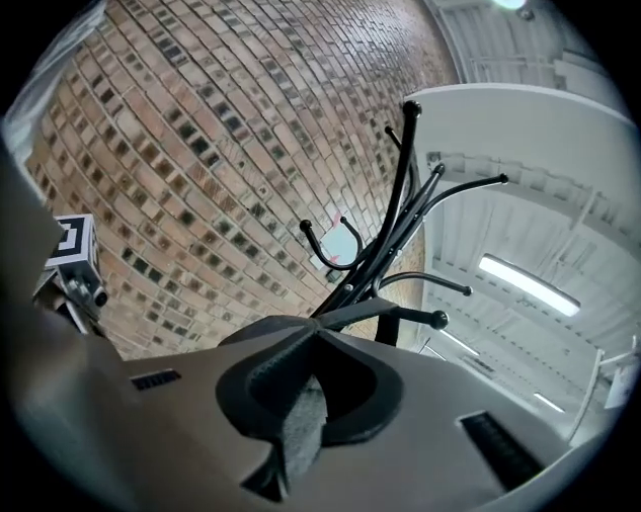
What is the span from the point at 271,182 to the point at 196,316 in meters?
0.602

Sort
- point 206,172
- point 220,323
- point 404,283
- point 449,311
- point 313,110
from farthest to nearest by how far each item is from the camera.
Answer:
1. point 449,311
2. point 404,283
3. point 220,323
4. point 313,110
5. point 206,172

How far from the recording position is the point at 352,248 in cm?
83.8

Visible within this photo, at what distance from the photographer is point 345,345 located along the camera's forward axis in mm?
84

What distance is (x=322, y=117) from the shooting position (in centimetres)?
47.6

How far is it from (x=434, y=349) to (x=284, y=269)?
5.190m

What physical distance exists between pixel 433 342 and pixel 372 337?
3.342 meters

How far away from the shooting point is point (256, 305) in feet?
2.096

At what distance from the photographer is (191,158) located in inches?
12.58

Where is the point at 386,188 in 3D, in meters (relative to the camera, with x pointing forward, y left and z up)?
(0.818, -0.388, 0.395)

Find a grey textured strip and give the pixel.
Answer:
(301, 423)

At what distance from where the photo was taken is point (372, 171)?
0.712 metres

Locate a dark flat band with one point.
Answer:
(340, 316)

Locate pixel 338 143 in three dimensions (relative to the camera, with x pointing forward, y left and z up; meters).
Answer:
(0.556, -0.079, 0.476)

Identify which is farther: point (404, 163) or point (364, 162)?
point (364, 162)

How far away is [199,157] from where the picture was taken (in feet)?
1.089

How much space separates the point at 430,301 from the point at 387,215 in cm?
354.4

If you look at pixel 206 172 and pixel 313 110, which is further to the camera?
pixel 313 110

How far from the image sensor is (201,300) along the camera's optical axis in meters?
0.488
